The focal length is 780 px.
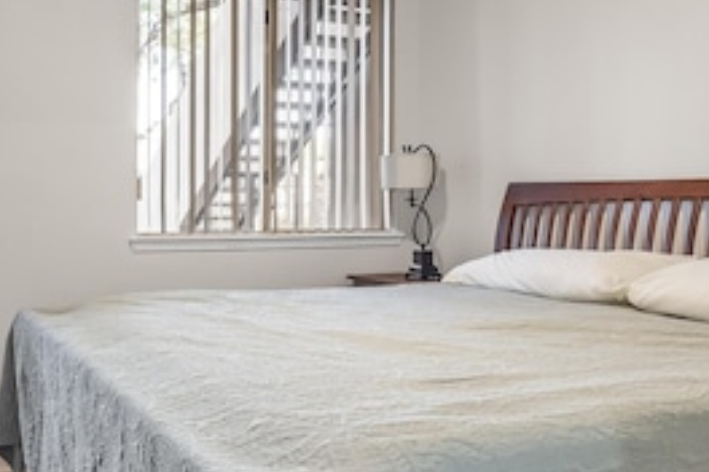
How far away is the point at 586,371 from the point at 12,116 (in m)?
2.67

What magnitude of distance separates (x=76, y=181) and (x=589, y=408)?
270 centimetres

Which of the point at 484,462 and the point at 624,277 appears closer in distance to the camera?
the point at 484,462

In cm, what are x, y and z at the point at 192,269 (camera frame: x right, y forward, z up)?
(-82, 381, -16)

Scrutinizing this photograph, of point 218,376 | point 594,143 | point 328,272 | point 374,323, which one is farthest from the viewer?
point 328,272

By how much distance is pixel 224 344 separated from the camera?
1991 millimetres

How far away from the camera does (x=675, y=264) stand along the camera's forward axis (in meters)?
2.84

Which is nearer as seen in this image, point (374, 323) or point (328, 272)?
point (374, 323)

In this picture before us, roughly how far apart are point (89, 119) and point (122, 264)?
27.5 inches

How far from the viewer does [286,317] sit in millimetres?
2489

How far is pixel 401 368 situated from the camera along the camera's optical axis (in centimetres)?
175

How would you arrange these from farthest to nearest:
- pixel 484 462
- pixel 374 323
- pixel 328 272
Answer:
1. pixel 328 272
2. pixel 374 323
3. pixel 484 462

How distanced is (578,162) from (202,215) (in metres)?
1.83

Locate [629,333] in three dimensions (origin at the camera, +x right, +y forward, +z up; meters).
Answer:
(0.74, 2.27, -0.26)

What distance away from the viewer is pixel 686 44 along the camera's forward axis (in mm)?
3108

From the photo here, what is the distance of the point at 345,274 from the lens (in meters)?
4.31

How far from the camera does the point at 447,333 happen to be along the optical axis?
7.27ft

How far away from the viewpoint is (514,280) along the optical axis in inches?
126

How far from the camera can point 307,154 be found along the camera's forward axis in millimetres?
4318

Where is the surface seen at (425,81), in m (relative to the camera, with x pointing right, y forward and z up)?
(0.38, 4.51, 0.89)

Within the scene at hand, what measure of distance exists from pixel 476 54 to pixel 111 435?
307 cm

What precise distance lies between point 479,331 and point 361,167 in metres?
2.32
